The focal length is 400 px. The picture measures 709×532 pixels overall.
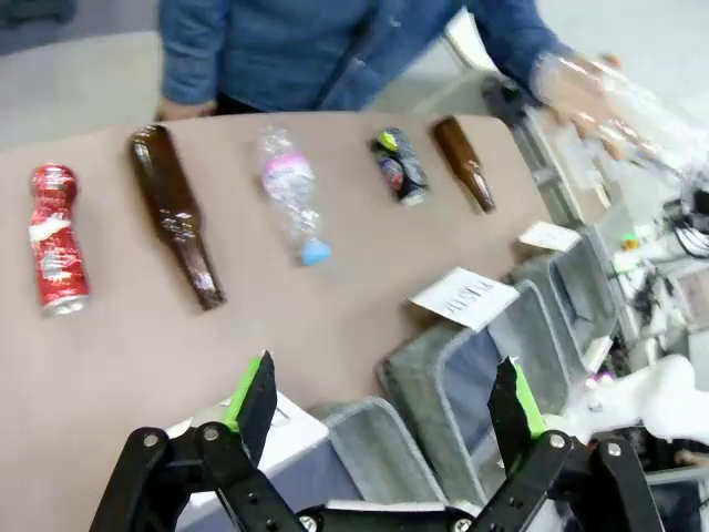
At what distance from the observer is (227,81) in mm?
567

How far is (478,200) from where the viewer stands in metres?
0.710

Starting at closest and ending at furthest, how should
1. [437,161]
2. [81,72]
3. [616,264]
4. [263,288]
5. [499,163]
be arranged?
[263,288], [437,161], [499,163], [81,72], [616,264]

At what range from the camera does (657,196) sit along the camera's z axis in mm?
2278

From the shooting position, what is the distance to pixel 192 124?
44.3 cm

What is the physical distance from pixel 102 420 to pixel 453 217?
59.7cm

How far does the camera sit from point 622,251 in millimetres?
1737

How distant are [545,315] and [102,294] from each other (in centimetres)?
59.8

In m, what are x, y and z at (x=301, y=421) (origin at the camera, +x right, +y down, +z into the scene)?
(-0.046, 0.131, 0.334)

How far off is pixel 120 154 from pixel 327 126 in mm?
303

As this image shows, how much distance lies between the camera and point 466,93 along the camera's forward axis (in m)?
2.729

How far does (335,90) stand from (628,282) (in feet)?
5.726

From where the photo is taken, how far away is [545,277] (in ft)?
2.065

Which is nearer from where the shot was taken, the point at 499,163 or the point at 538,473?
the point at 538,473

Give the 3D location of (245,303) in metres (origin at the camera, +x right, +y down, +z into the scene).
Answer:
(-0.117, 0.033, 0.418)

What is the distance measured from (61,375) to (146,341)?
0.303 ft

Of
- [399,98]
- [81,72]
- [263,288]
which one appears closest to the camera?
[263,288]

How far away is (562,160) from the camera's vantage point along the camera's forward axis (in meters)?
1.622

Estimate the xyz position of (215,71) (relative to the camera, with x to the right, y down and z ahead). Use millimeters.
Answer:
(-208, -300, 526)

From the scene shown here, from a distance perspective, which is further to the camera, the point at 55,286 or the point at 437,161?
the point at 437,161

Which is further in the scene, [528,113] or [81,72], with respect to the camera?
[528,113]

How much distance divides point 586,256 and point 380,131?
1.804 ft

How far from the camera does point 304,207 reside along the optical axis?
49.5 cm
